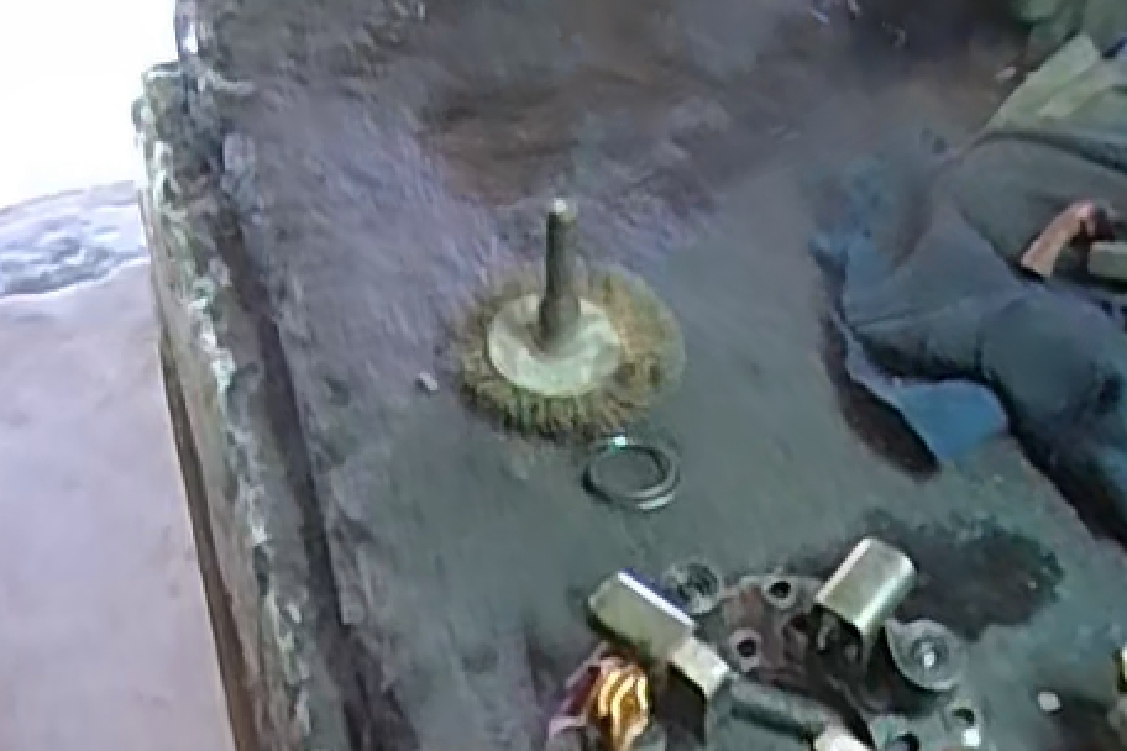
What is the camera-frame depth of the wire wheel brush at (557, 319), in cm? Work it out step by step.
Edges: (501, 281), (639, 418)
Physical size parallel to the image plane: about 4.0 cm
Size in the image = sqrt((639 - 501)^2 + (418 - 281)^2) = 194 px
Focal length: about 1450 px
Distance = focal length * physical size / size in the image = 1450 * 4.0 / 194 = 29.9 cm
